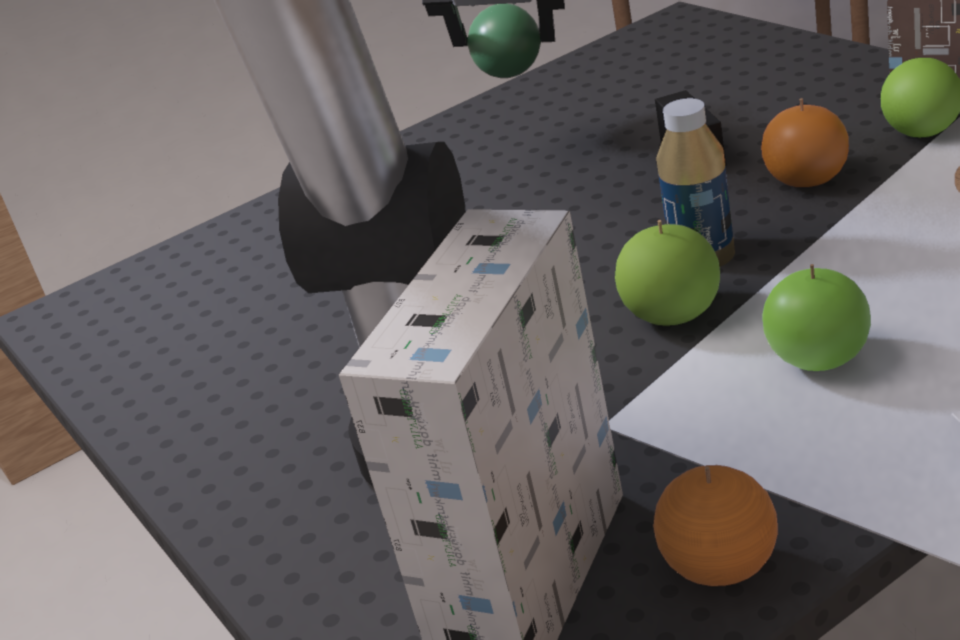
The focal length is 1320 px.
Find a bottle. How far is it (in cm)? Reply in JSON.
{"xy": [695, 177], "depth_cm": 98.0}
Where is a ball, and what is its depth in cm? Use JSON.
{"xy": [504, 41], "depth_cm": 116.5}
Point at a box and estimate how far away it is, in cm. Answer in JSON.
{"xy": [489, 429], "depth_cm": 63.3}
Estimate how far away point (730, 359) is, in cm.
91.5
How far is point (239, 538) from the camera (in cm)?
86.1
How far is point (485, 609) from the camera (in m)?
0.679
